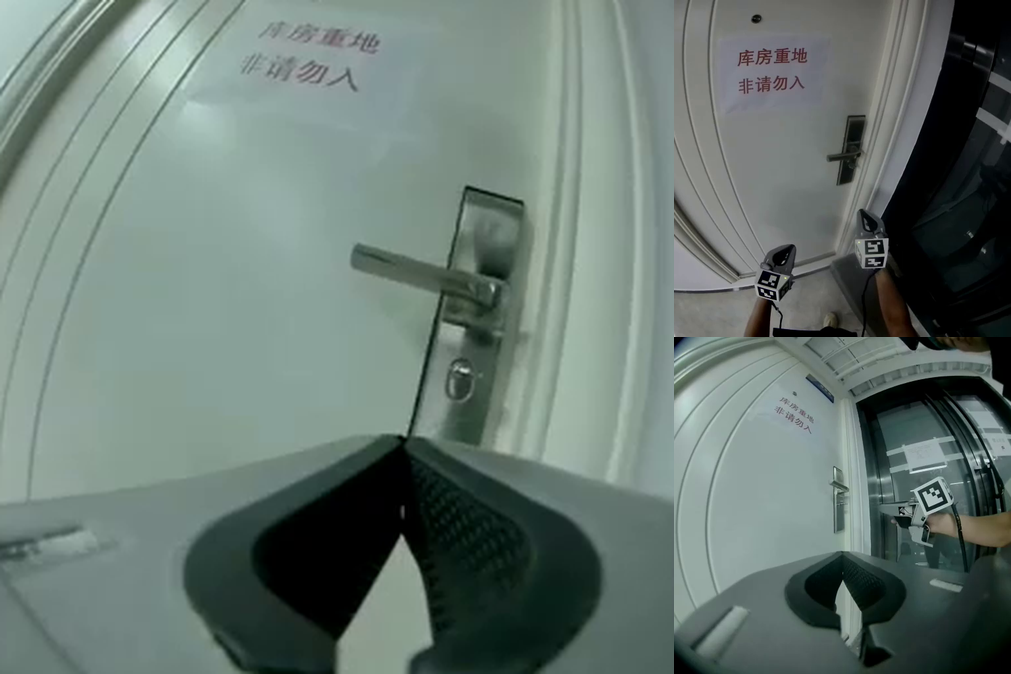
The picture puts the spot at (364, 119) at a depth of 13.4 inches.
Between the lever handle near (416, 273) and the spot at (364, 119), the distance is 8.5 inches.
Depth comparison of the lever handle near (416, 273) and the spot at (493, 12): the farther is the spot at (493, 12).
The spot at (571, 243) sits 10.6 inches from the camera.
